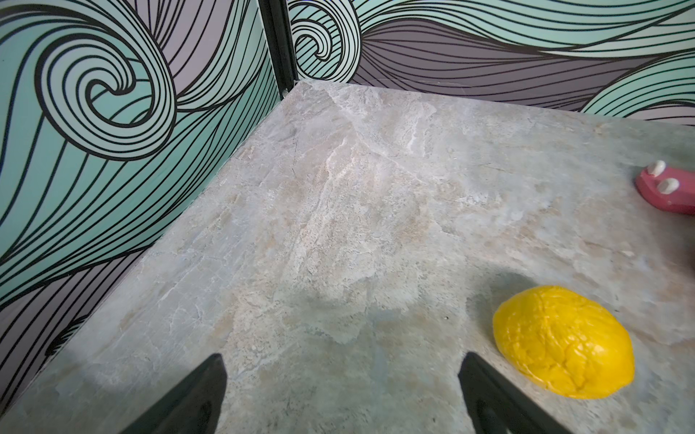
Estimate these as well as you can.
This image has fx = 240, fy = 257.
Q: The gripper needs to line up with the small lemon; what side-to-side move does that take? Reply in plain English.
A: It comes to 11.1cm to the right.
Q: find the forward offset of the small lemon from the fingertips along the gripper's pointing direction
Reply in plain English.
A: Roughly 2.2cm.
